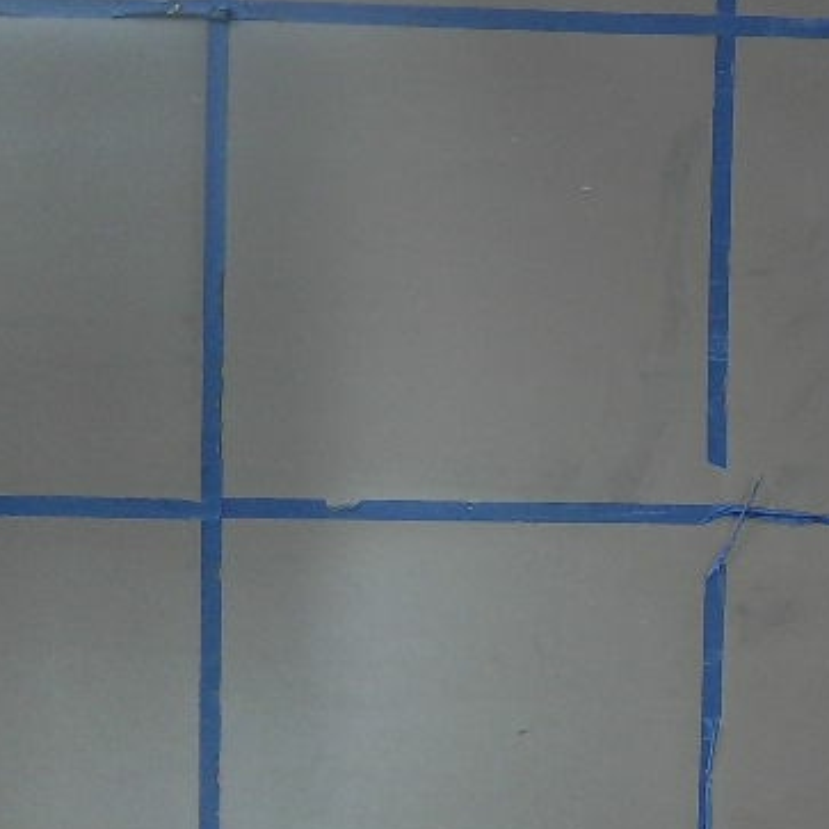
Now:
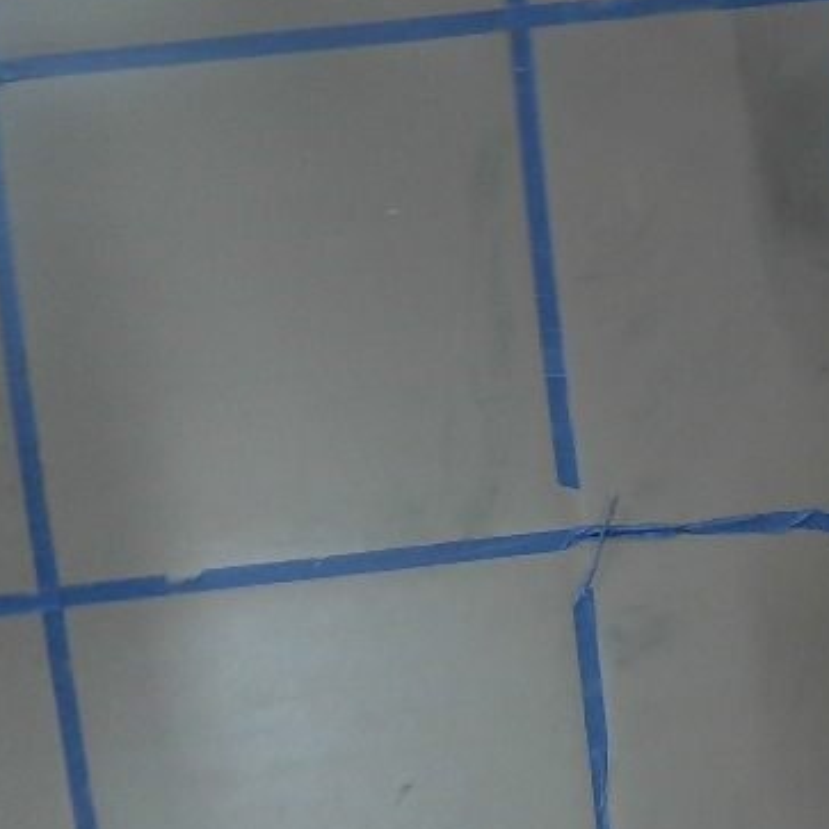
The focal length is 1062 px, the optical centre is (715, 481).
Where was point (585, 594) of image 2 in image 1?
[719, 569]
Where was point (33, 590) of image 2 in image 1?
[196, 497]
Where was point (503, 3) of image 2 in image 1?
[714, 10]
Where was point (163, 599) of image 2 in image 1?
[319, 522]
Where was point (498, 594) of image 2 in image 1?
[636, 558]
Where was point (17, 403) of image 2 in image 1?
[209, 319]
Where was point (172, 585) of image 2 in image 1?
[330, 510]
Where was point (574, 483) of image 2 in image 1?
[722, 462]
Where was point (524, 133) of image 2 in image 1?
[719, 131]
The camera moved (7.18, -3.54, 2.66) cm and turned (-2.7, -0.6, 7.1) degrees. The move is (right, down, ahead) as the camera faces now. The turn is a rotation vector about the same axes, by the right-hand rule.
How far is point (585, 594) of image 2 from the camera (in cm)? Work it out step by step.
Match in image 1: (719, 569)
Lens distortion: small
Corrected for the turn = (719, 569) rotated by (2.7, 0.6, -7.1) degrees = (738, 517)
Disparity in x = 738 - 585 = 153 px
Pixels from centre = 738 - 715 = 23 px
Depth = (focal length × move right - pixels from centre × move ahead) / disparity = (1062 × 7.18 - 23 × 2.66) / 153 = (7625.16 - 61.18) / 153 = 7563.98 / 153 = 49.4 cm
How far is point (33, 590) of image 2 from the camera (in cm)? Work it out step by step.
Match in image 1: (196, 497)
Lens distortion: small
Corrected for the turn = (196, 497) rotated by (2.7, 0.6, -7.1) degrees = (213, 510)
Disparity in x = 213 - 33 = 180 px
Pixels from centre = 213 - 715 = -502 px
Depth = (focal length × move right - pixels from centre × move ahead) / disparity = (1062 × 7.18 - (-502) × 2.66) / 180 = (7625.16 - (-1335.32)) / 180 = 8960.48 / 180 = 49.8 cm
